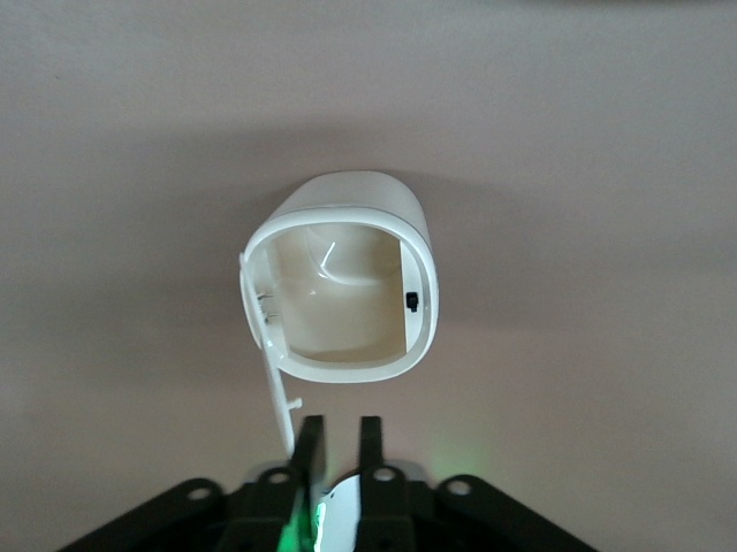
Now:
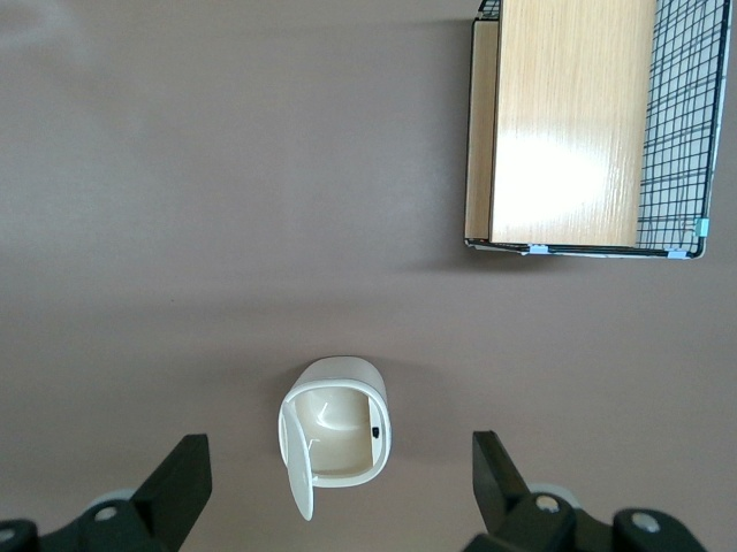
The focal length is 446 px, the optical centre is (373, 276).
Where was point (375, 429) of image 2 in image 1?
[412, 295]
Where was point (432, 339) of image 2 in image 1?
[508, 140]
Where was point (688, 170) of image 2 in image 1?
out of view
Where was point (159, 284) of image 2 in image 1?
[26, 45]
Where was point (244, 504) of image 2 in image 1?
[231, 374]
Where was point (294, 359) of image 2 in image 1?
[276, 176]
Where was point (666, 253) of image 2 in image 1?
out of view
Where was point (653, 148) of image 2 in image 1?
out of view
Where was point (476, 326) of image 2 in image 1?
[590, 114]
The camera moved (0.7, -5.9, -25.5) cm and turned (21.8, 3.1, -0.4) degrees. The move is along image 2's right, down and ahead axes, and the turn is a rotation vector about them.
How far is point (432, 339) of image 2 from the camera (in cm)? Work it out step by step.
Same point in image 1: (508, 140)
Lens distortion: small
Without the rotation = (508, 140) rotated by (-21.8, -3.1, 0.4) degrees = (477, 315)
Parallax in x = 477 − 432 = 45 px
Pixels from centre = 477 − 373 = 104 px
Depth = (focal length × move right − pixels from centre × move ahead) / parallax = (446 × 0.7 − 104 × (-25.5)) / 45 = (312.2 − (-2652)) / 45 = 2964.2 / 45 = 65.9 cm
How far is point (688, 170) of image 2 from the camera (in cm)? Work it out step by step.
Same point in image 1: out of view, so can't triangulate
Estimated depth ≈ 40.9 cm
